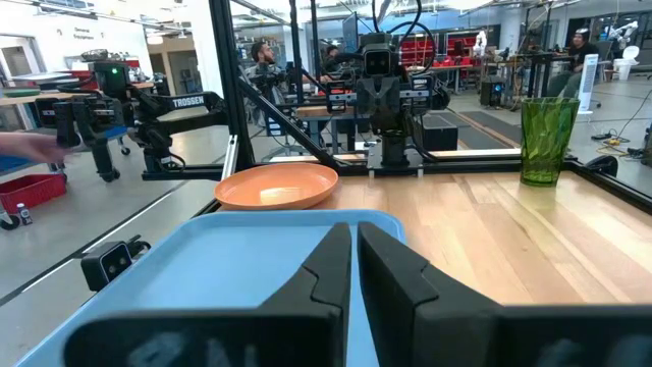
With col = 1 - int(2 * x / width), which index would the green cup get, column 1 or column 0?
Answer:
Column 0.
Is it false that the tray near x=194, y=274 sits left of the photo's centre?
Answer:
No.
